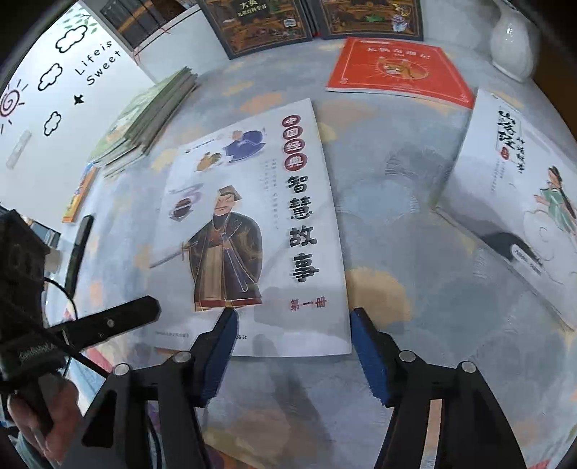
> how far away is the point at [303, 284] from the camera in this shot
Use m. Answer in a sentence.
From the viewpoint of this photo, the point at [303, 284] is 0.135m away.
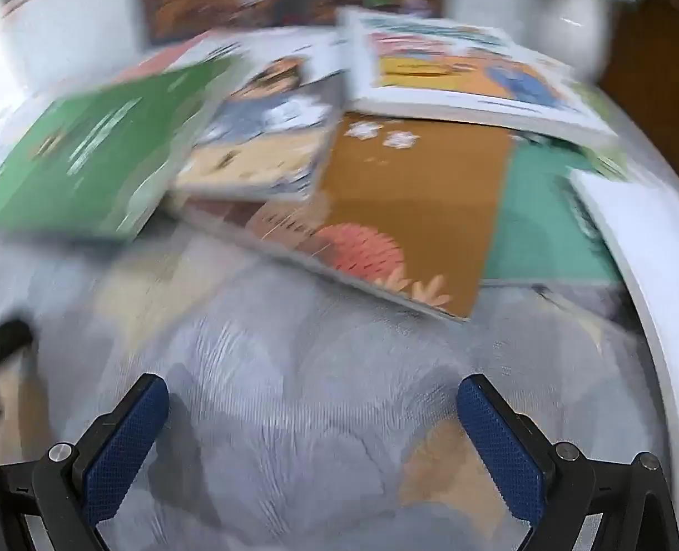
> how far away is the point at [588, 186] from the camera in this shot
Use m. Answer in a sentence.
From the viewpoint of this photo, the point at [588, 186] is 0.141m away.
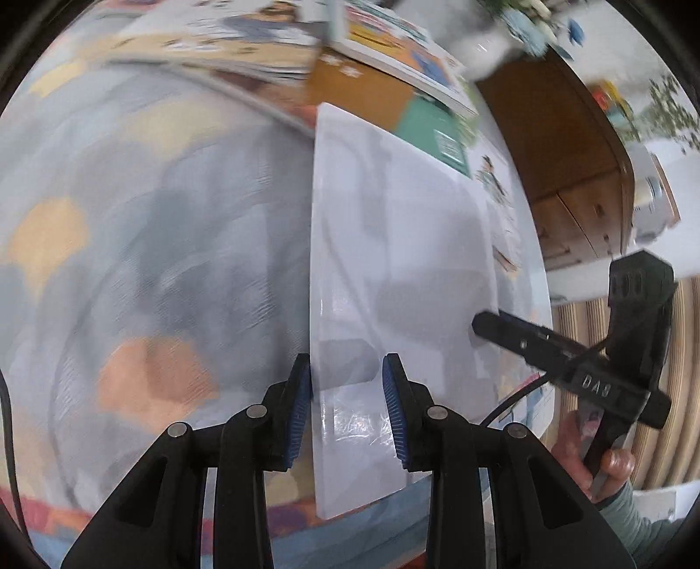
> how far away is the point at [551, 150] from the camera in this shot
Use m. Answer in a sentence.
From the viewpoint of this photo, the point at [551, 150] is 0.348m away.
